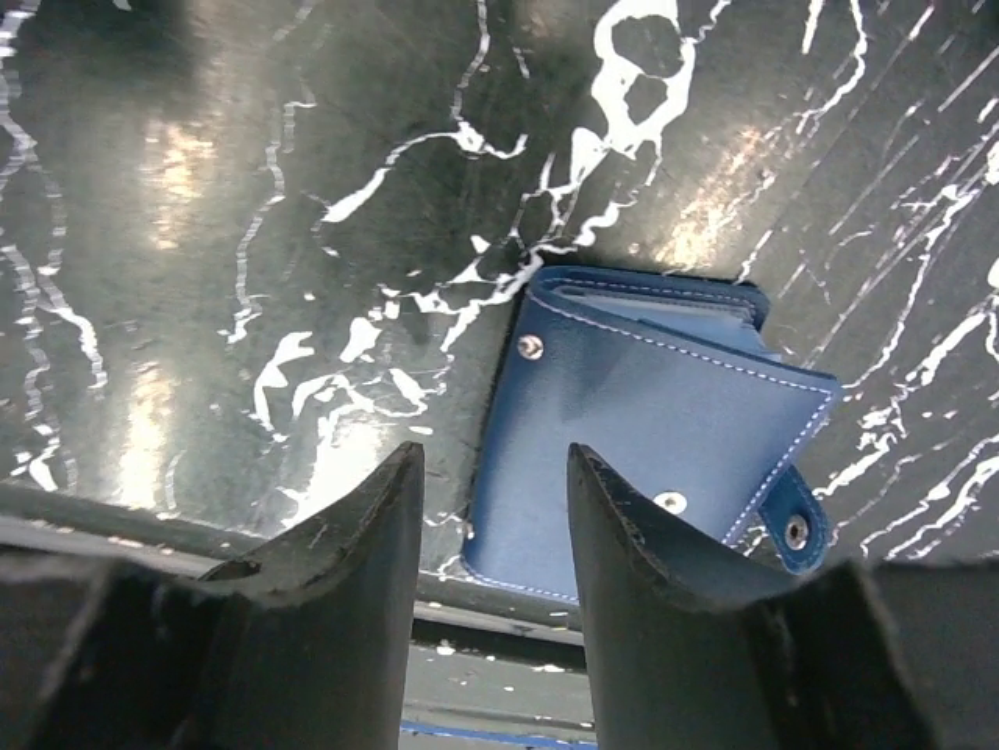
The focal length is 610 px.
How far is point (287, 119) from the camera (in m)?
0.133
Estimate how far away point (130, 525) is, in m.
0.200
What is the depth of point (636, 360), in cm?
15.1
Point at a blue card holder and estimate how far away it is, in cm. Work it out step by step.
Pixel: (650, 367)
Edge pixels: (487, 424), (793, 458)
Apparent size = √((793 − 487)² + (458 − 424)²) = 308 px
Physical size ≈ 8.4 cm
Distance from the camera = focal length × physical size / apparent size = 610 × 8.4 / 308 = 16.6 cm
